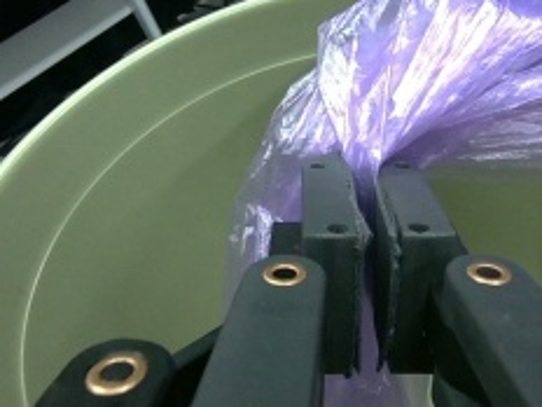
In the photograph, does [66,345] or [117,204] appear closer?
[66,345]

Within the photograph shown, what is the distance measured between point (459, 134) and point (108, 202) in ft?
0.504

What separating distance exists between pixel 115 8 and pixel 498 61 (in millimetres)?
2101

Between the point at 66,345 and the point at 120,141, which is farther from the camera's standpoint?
the point at 120,141

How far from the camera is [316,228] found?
0.086 meters

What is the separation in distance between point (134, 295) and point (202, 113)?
0.087 metres

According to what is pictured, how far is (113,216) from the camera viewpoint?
0.223 metres

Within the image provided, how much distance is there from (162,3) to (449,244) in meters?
2.270

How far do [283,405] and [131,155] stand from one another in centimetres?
19.0

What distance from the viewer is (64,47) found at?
1.883 m

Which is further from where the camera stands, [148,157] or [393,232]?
[148,157]

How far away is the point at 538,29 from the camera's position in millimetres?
120

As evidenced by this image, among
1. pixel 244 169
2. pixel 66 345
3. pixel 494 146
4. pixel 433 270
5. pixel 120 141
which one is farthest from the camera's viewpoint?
pixel 244 169

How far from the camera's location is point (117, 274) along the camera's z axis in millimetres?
222

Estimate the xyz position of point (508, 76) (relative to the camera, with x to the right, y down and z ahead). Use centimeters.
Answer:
(5.8, -3.1, 11.9)

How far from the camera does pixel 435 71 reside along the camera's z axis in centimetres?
12.1

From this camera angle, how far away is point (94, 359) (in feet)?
0.216

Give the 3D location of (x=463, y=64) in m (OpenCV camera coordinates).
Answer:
(0.047, -0.034, 0.120)

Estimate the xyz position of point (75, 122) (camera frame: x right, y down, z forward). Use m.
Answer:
(-0.078, -0.033, 0.211)

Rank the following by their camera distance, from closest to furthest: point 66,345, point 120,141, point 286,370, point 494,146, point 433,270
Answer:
point 286,370 → point 433,270 → point 494,146 → point 66,345 → point 120,141

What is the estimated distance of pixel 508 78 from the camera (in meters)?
0.119

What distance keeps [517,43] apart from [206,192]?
0.530 ft

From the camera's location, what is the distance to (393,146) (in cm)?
11.6
